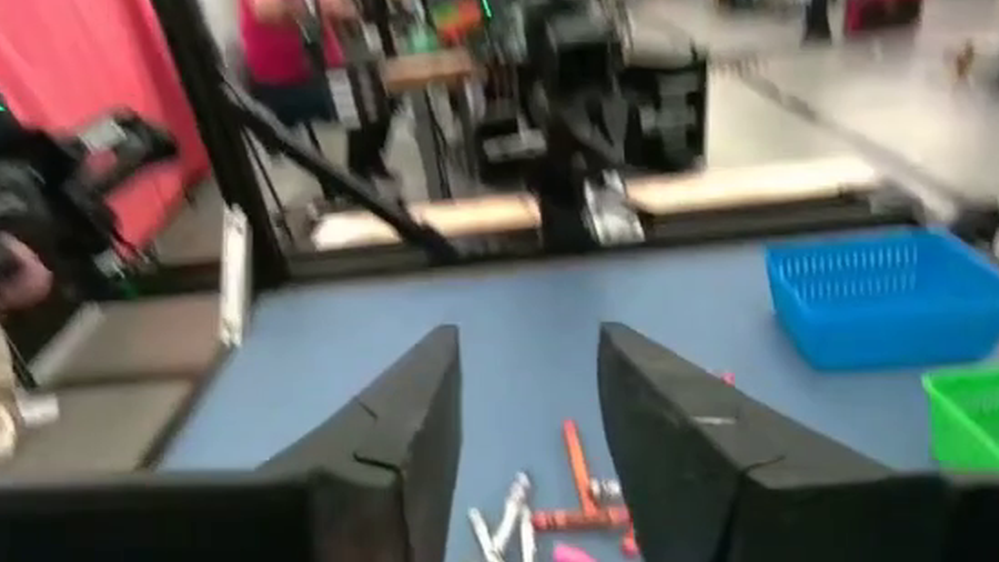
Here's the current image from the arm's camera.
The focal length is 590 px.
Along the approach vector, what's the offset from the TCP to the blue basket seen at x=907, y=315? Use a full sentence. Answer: To be level with the blue basket seen at x=907, y=315, the gripper must still advance 0.292 m.
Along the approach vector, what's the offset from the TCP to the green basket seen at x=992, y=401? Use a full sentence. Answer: To be level with the green basket seen at x=992, y=401, the gripper must still advance 0.221 m.
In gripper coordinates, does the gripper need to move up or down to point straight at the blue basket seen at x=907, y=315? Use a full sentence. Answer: For pointing at the blue basket seen at x=907, y=315, the required vertical shift in the tool frame is down.
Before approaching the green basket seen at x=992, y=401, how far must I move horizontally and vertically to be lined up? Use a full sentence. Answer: In the wrist camera view, aligning the jaws with the green basket seen at x=992, y=401 takes a move of 0.320 m right and 0.157 m down.
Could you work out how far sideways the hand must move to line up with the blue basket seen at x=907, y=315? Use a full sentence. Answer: The horizontal offset in the image from the tool tip to the blue basket seen at x=907, y=315 is 0.308 m right.
